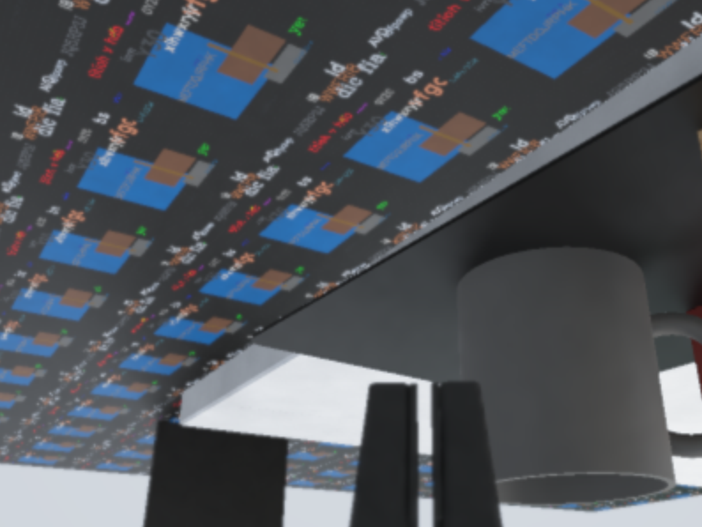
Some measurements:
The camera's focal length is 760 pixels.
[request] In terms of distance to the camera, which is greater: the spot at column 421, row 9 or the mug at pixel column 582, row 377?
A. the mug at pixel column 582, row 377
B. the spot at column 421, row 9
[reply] B
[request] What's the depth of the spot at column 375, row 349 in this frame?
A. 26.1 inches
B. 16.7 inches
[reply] B
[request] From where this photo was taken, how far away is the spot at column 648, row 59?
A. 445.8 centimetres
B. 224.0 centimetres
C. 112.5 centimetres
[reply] C
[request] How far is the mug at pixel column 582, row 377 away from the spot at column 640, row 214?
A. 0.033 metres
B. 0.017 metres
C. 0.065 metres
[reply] C
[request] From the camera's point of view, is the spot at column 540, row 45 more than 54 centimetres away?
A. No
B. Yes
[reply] B
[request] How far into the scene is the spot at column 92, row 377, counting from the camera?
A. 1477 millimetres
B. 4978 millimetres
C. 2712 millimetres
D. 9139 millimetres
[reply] C
